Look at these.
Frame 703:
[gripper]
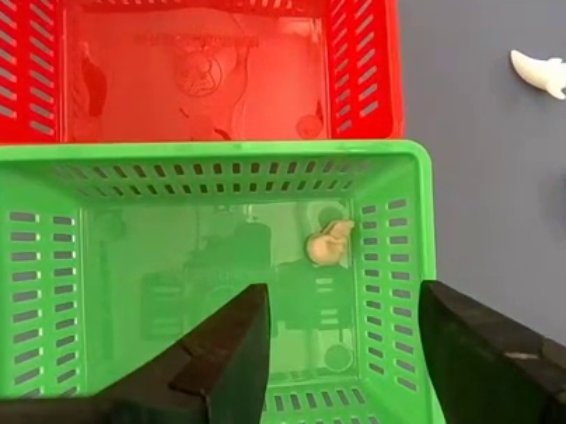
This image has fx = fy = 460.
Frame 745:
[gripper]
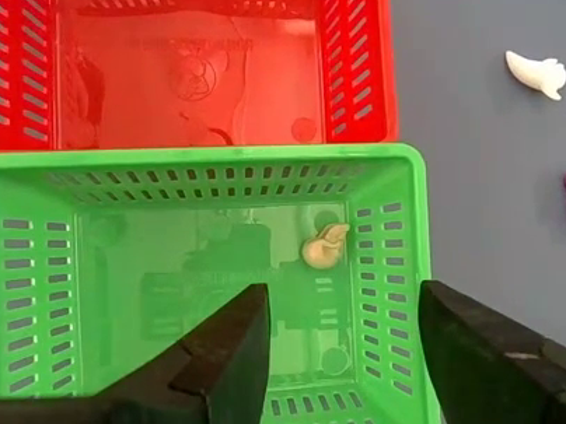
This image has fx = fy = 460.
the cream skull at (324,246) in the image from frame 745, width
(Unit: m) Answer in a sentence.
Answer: It's about 0.015m across.
